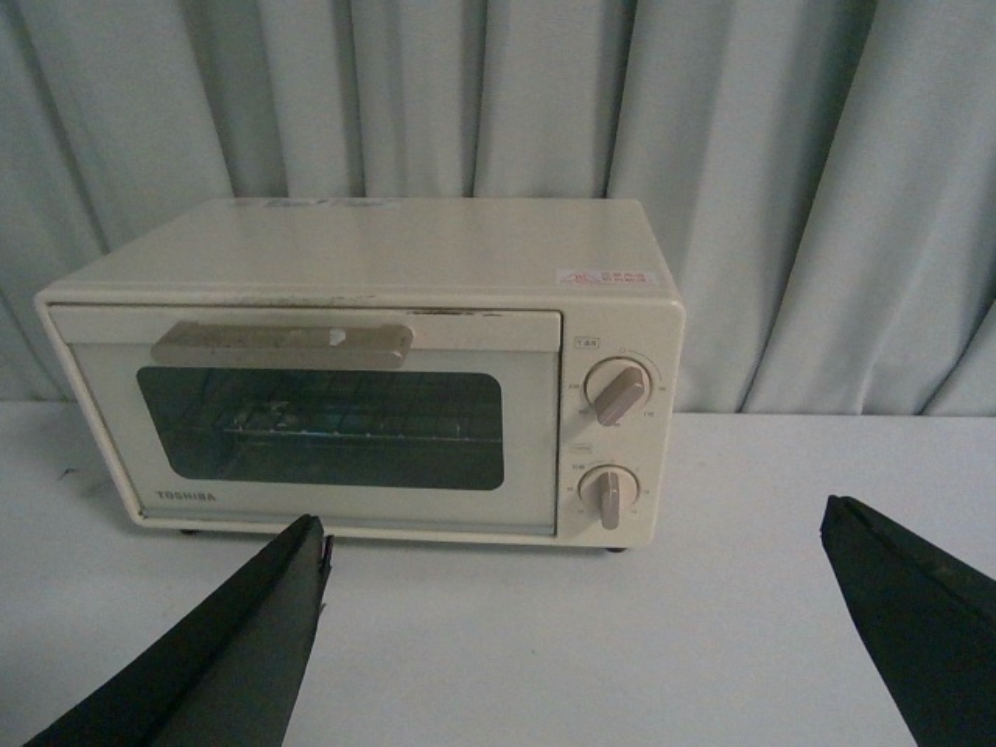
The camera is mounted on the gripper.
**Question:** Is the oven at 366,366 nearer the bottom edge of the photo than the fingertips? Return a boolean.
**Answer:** False

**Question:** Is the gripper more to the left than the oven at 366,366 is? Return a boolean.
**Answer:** False

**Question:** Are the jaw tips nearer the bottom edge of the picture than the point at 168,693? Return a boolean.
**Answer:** False

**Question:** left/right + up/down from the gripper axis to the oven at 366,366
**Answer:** Left 76 millimeters, then down 82 millimeters

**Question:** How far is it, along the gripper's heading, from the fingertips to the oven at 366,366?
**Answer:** 200 millimeters

